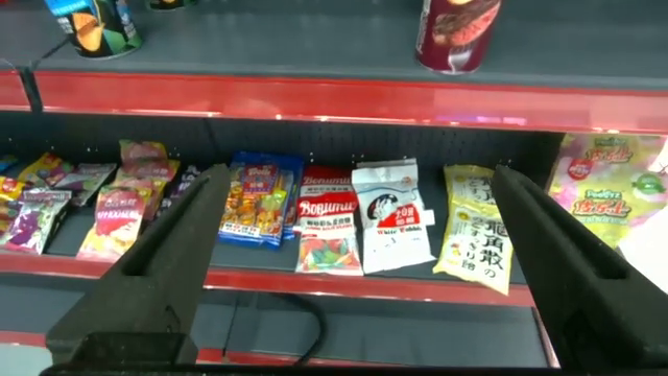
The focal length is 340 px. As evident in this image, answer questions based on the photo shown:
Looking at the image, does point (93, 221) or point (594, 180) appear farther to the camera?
point (93, 221)

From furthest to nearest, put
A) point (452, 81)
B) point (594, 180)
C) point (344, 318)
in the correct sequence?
point (344, 318), point (594, 180), point (452, 81)

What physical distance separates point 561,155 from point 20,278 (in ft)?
4.895

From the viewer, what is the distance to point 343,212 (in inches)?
26.81

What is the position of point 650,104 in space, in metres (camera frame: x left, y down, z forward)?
(-0.292, -0.079, 0.317)

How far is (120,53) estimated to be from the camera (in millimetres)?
359

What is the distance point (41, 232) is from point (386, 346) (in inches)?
33.44

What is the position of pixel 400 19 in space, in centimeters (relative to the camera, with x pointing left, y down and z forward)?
(-8.3, -20.8, 41.8)

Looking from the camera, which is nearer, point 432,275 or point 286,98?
point 286,98

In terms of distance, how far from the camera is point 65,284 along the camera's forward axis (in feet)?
3.437

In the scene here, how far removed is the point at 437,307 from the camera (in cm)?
100.2

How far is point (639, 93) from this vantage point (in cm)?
31.4

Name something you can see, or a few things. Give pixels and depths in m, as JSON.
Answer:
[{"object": "maroon canister", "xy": [457, 31], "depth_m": 0.298}]

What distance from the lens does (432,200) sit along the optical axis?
29.61 inches

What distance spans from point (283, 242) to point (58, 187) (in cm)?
54.9

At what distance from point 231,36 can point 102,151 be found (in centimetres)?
66.3

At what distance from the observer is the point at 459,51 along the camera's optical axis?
0.310 meters

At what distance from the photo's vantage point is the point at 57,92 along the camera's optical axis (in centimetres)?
35.0
